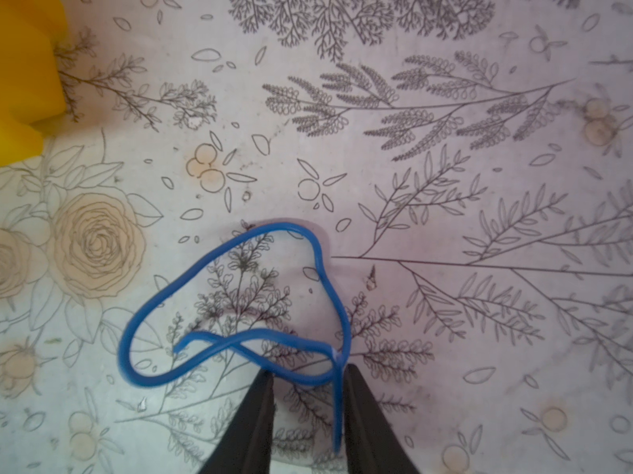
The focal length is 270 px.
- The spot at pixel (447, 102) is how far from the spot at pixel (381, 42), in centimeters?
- Around 3.2 centimetres, point to point.
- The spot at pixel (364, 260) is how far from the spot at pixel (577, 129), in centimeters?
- Around 8.9 centimetres, point to point.
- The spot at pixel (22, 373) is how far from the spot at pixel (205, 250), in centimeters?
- Around 8.5 centimetres, point to point.
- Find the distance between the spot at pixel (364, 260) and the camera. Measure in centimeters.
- I'd say 9.9 centimetres.
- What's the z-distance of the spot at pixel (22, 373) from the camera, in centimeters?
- Somewhere near 10.1 centimetres.
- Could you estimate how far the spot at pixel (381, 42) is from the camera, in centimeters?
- That's 9.9 centimetres.
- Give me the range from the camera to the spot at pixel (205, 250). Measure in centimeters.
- Looks like 10.0 centimetres.
